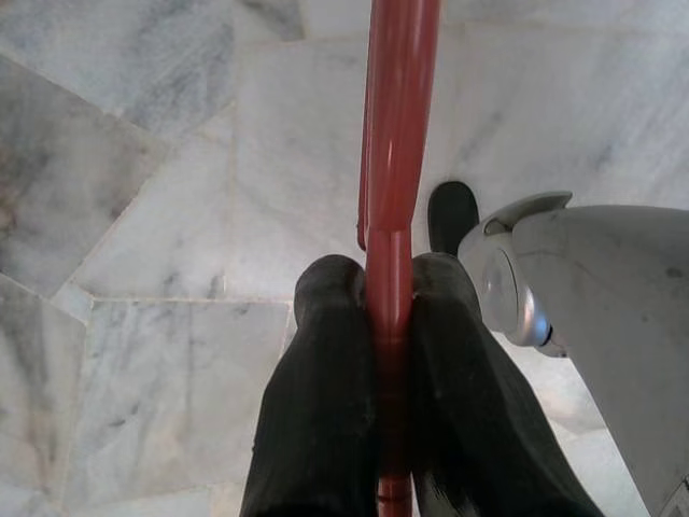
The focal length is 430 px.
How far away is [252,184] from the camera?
2.119 ft

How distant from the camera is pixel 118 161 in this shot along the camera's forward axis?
655 mm

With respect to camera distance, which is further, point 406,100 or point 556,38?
point 556,38

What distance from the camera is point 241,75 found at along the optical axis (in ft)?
2.04

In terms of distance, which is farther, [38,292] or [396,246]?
[38,292]

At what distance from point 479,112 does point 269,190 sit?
318 millimetres

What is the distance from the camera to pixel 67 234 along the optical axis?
680 mm

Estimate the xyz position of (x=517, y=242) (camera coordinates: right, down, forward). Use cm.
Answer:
(10.5, -1.2, 27.1)

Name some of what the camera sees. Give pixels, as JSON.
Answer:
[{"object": "red hanger", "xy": [396, 162]}]

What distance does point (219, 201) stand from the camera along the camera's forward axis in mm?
654

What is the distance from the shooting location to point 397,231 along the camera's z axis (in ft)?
0.23

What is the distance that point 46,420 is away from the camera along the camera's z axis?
746 millimetres

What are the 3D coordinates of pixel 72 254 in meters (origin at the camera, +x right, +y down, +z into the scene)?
(-0.438, -0.011, 0.685)

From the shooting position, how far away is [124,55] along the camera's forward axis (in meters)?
0.63

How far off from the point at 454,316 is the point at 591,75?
655 mm

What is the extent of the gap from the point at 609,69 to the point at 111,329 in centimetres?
83.2

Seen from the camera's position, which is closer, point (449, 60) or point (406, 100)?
point (406, 100)

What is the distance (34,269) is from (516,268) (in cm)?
74.1
